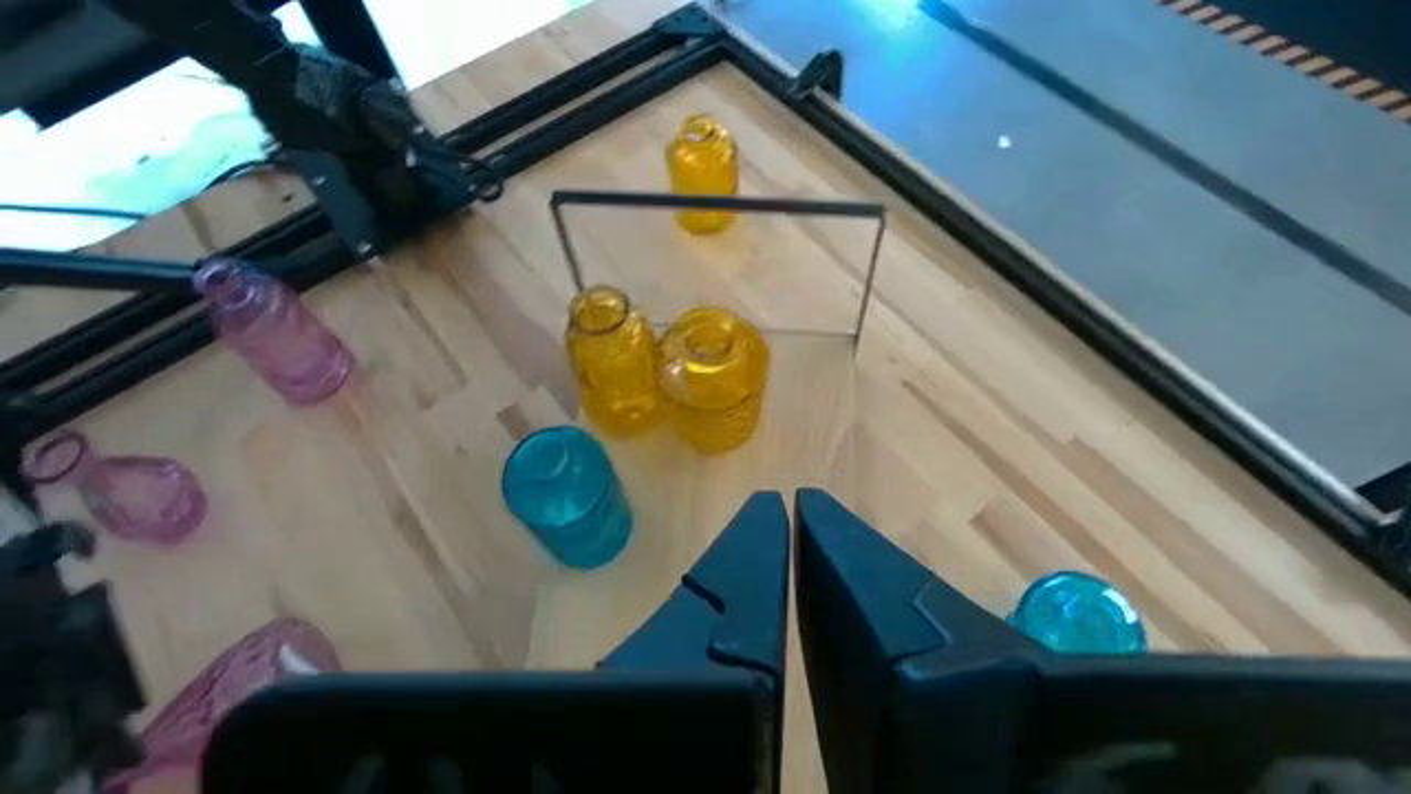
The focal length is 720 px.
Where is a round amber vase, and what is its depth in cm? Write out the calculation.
Location: (609, 340)
Endpoints: (573, 371), (656, 347)
Size in pixels = √((656 - 573)² + (371 - 347)²) = 86 px
Physical size ≈ 5.3 cm
Depth = focal length × physical size / size in pixels = 720 × 5.3 / 86 = 44.4 cm
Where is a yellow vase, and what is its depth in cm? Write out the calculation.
Location: (713, 371)
Endpoints: (660, 381), (766, 381)
Size in pixels = 766 - 660 = 106 px
Physical size ≈ 6.5 cm
Depth = focal length × physical size / size in pixels = 720 × 6.5 / 106 = 44.2 cm
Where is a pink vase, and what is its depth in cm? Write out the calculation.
Location: (139, 492)
Endpoints: (103, 525), (123, 457)
Size in pixels = √((123 - 103)² + (525 - 457)²) = 71 px
Physical size ≈ 4.6 cm
Depth = focal length × physical size / size in pixels = 720 × 4.6 / 71 = 46.6 cm
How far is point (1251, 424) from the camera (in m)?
0.525
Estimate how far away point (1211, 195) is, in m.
1.757
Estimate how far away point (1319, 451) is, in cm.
142.6
